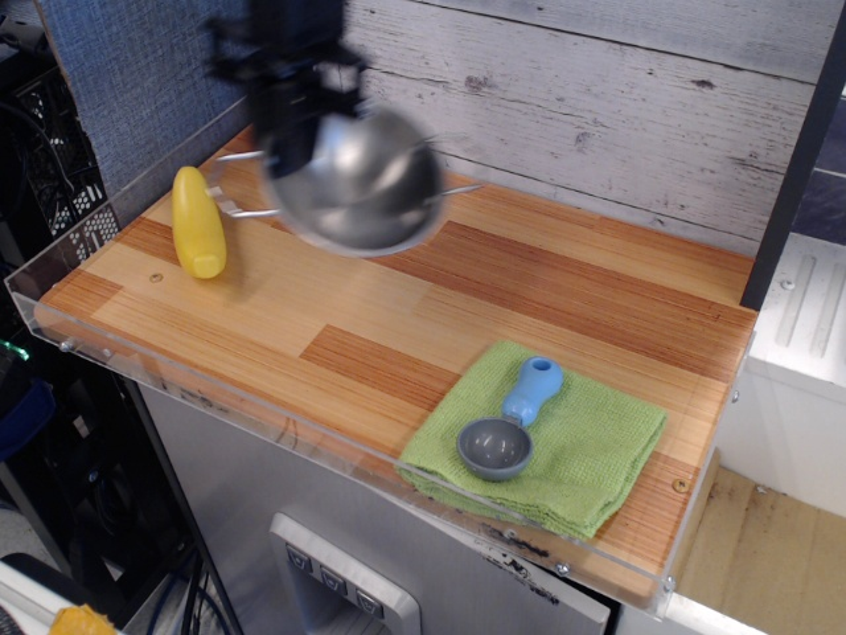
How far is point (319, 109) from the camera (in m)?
0.391
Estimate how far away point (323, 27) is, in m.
0.391
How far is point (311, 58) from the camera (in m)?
0.373
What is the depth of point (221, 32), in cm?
39.8
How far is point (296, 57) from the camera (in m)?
0.376
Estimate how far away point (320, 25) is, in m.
0.389
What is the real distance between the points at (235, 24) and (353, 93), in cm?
8.3
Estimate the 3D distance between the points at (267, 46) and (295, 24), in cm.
1.8
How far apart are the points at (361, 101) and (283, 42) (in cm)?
4.5
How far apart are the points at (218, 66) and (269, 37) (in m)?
0.050
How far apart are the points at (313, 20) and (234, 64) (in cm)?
5.5
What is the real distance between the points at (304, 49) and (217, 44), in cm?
6.2
